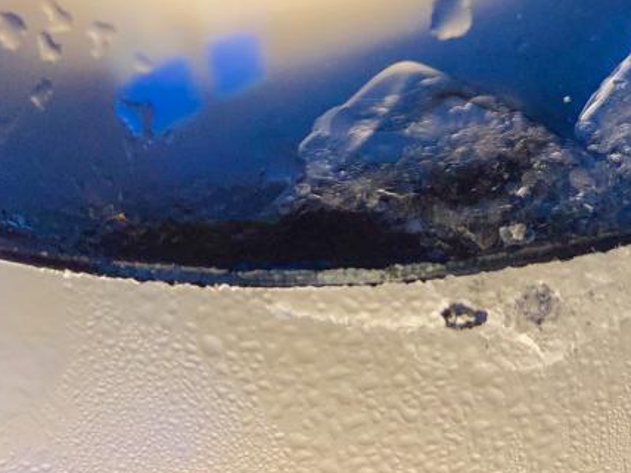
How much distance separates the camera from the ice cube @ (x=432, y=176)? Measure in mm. 190 mm
